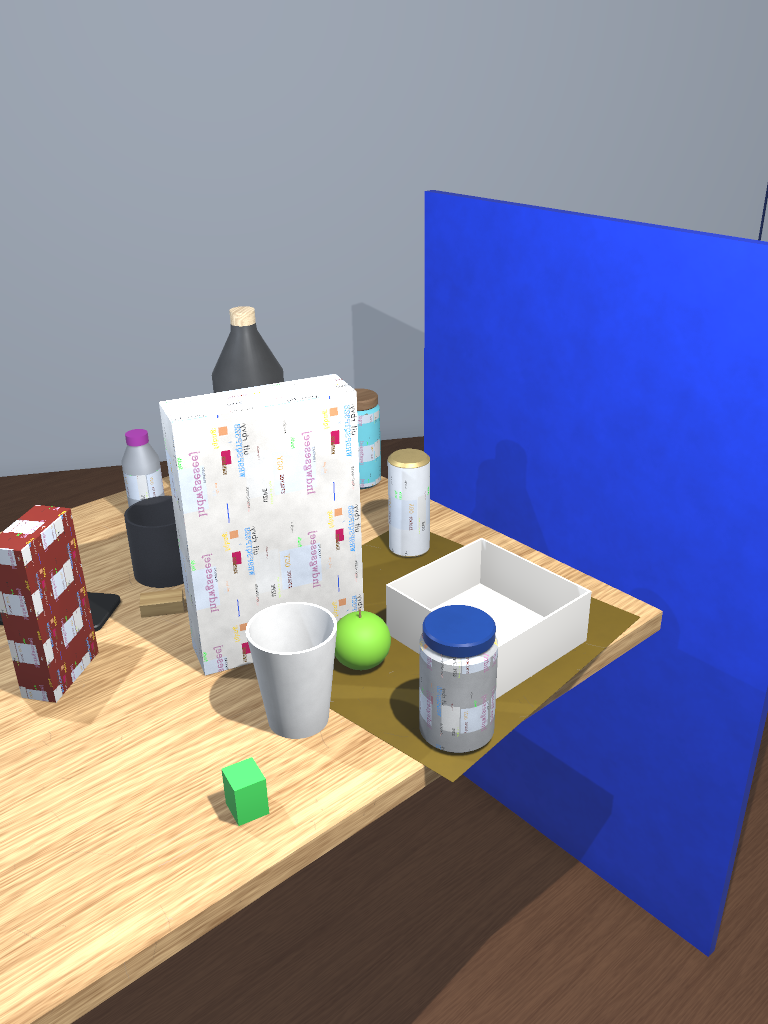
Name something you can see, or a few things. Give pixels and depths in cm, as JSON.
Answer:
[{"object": "block", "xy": [245, 791], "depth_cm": 79.1}]

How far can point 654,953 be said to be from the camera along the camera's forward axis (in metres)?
1.67

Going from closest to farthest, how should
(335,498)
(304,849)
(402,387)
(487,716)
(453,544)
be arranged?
(304,849)
(487,716)
(335,498)
(453,544)
(402,387)

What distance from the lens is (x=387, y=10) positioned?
3.05 m

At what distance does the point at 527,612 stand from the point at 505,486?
2.031ft

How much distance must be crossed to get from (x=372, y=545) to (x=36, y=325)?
2.49 m

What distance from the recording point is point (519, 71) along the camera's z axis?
3219mm

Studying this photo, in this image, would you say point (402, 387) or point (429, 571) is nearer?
point (429, 571)

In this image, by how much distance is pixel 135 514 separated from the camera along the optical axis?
1.17 metres

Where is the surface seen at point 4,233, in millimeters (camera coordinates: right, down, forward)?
(-1277, -937, 3129)

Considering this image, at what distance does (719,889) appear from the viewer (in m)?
1.59

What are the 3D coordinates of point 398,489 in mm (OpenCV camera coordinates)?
(18, -28, 1154)

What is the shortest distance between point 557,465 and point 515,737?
0.63 m

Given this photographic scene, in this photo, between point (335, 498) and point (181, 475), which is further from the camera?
point (335, 498)

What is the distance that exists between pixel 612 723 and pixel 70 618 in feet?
3.43

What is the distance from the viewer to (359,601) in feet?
3.38

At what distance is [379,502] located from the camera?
1342 millimetres

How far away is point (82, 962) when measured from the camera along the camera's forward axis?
689 mm
